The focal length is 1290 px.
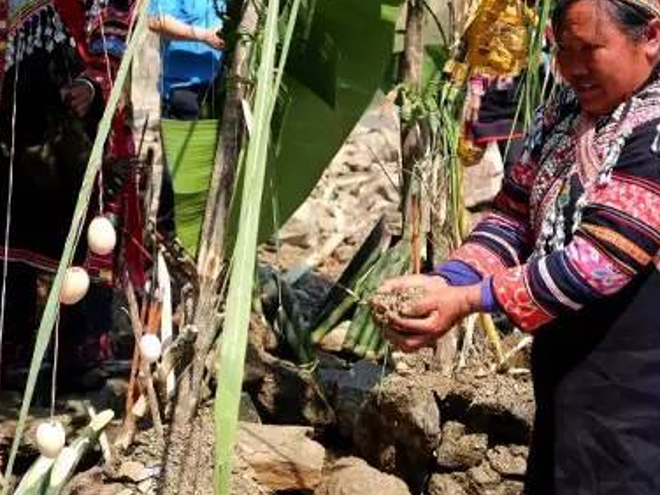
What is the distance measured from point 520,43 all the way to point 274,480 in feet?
5.62

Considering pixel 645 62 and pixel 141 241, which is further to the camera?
pixel 141 241

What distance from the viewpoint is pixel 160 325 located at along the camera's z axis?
3.26m

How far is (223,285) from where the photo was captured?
2929mm

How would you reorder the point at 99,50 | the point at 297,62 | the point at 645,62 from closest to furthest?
1. the point at 645,62
2. the point at 297,62
3. the point at 99,50

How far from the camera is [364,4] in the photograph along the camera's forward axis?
2992mm

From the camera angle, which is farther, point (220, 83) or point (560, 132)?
point (220, 83)

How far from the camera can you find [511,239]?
2724mm

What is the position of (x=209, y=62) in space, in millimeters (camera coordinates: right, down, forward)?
(-490, -756, 5252)

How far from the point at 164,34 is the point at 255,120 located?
2063mm

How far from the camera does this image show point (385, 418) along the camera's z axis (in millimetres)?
4094

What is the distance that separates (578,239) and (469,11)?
2.16 m

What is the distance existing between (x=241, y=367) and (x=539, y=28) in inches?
69.7

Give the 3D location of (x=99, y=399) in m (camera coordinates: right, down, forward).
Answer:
(-0.78, 0.51, 4.36)

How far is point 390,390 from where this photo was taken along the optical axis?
4039mm

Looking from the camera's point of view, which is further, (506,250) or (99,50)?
(99,50)

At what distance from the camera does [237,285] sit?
4.45ft

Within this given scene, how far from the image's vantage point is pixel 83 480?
124 inches

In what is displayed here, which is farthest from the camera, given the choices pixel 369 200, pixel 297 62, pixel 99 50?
pixel 369 200

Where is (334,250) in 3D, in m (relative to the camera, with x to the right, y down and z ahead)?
(0.02, 0.01, 7.27)

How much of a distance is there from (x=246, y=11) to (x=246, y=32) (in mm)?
47

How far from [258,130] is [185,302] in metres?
1.73

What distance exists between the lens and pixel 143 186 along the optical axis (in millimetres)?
4014
